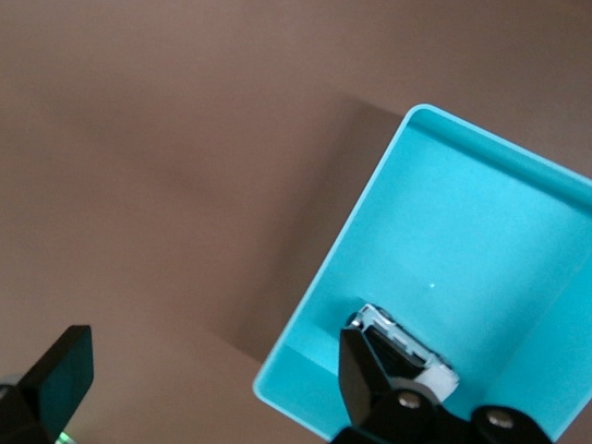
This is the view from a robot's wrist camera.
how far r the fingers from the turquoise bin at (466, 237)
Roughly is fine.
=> 36 cm
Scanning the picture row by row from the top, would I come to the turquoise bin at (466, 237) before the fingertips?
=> yes
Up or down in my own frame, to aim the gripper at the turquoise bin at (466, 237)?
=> down
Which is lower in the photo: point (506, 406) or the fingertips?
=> point (506, 406)
